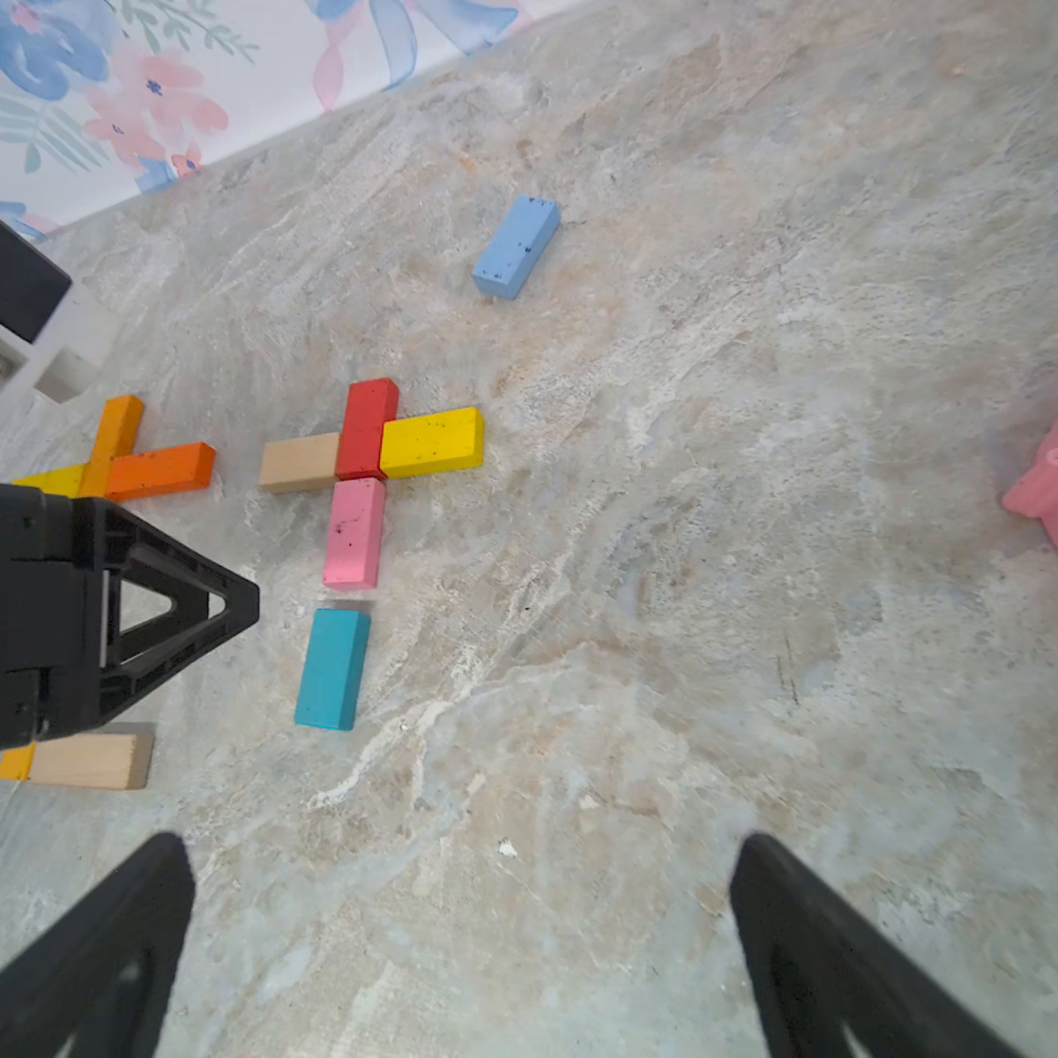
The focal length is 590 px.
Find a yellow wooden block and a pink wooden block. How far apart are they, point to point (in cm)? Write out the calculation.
Yellow wooden block: pixel (436, 443), depth ≈ 34.5 cm
Pink wooden block: pixel (360, 497), depth ≈ 35.3 cm
Gap in the image plane ≈ 5.4 cm
Depth gap = 35.3 − 34.5 = 0.8 cm
Total distance = √(gap in the image plane² + depth gap²) = √(5.4² + 0.8²) = 5.5 cm
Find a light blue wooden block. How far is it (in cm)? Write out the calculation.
Position in the image: (518, 244)
Opposite edges: (488, 294), (545, 200)
Size in the image = √((545 − 488)² + (294 − 200)²) = 110 px
True size ≈ 6.6 cm
Depth = focal length × true size ÷ size in the image = 590 × 6.6 ÷ 110 = 35.4 cm
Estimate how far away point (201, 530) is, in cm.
41.2
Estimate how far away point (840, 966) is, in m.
0.069
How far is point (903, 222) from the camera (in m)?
0.302
